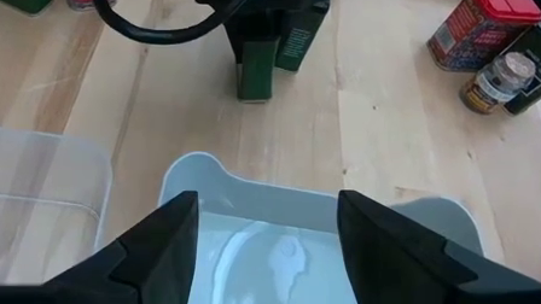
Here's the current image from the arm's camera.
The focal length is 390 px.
- Would a 0.5 inches slot accommodate the dark green block located at (256, 71) widthwise?
= No
- i need the depth for the dark green block located at (256, 71)
(in inches)
= 12.8
